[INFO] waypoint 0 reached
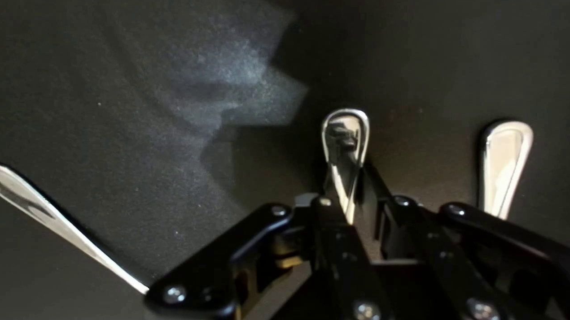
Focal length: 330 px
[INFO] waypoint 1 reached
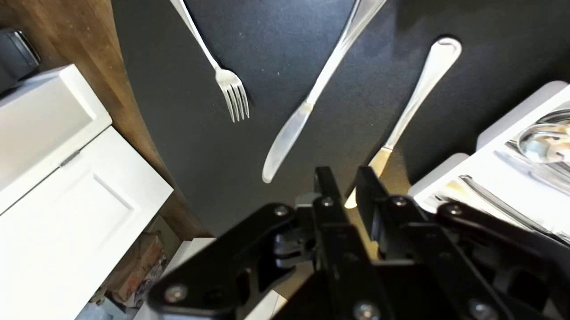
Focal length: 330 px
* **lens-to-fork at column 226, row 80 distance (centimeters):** 34.0
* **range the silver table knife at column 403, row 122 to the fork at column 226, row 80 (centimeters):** 18.2
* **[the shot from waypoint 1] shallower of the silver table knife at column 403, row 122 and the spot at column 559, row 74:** spot at column 559, row 74
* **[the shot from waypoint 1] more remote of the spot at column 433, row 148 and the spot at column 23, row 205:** spot at column 23, row 205
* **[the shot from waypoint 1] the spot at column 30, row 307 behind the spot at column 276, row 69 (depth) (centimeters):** 84.5
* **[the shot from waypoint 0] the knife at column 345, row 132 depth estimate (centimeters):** 16.1
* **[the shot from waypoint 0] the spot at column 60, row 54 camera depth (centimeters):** 15.1
